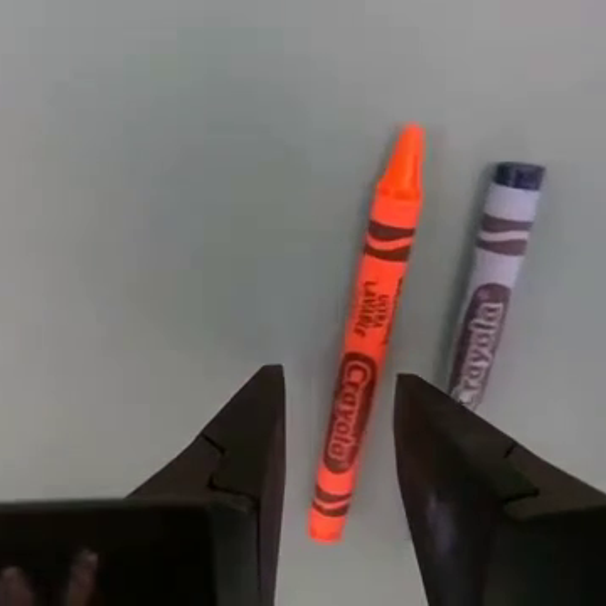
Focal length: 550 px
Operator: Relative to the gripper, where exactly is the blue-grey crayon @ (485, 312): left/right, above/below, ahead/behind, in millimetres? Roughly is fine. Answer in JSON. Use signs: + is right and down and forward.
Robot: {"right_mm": 26, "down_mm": -19, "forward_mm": 2}
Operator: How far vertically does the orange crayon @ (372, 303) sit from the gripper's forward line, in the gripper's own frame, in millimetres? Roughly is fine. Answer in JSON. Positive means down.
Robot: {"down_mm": -19}
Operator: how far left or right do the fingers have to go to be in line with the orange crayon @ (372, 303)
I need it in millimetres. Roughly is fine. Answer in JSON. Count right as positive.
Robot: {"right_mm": 5}
